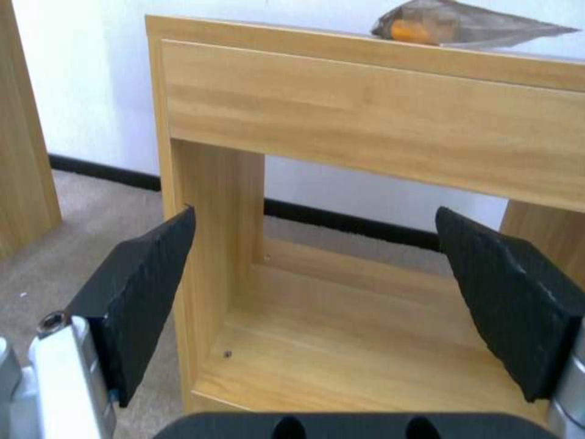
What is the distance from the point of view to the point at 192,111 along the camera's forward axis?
309 mm

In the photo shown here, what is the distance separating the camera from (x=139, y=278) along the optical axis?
0.09 meters

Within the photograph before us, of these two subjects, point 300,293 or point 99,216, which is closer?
point 300,293

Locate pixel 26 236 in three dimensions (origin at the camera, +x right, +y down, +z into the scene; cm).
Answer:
(-80.0, 3.5, 87.5)

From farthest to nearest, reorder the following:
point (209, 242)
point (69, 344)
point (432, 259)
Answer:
point (432, 259)
point (209, 242)
point (69, 344)

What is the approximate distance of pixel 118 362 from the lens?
0.08 metres

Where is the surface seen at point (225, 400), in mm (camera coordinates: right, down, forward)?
(-117, 225, 493)

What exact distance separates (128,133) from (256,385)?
930mm

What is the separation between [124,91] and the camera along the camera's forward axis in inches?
41.57

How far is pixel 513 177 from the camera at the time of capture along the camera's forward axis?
0.762 feet

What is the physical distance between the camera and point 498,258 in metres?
0.09

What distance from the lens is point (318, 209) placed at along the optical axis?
3.418 feet

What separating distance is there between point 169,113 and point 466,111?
0.28 m

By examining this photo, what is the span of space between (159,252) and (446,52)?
0.726ft

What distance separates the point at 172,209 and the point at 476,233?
0.35 m

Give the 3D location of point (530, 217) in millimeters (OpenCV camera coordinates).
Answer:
(438, -4, 552)

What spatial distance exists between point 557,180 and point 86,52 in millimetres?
1311

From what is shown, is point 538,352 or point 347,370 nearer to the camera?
point 538,352

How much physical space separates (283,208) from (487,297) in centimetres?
97.5

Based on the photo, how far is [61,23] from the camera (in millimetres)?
1020

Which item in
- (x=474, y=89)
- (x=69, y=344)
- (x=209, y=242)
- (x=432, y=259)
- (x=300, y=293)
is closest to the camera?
(x=69, y=344)

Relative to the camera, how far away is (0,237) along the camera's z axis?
0.83m

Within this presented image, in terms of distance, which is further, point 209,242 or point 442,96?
point 209,242
